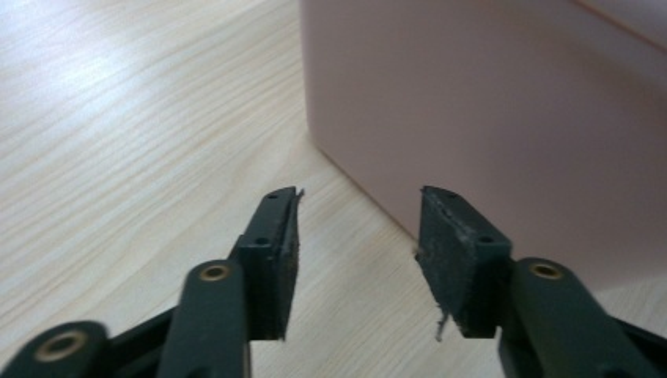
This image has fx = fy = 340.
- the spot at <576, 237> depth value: 0.105 m
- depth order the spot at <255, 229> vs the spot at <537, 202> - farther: the spot at <537, 202>
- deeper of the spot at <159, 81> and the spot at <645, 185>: the spot at <159, 81>
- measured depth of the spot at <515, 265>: 0.069 m
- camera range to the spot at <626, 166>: 0.082 m
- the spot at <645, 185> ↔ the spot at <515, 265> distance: 0.043 m
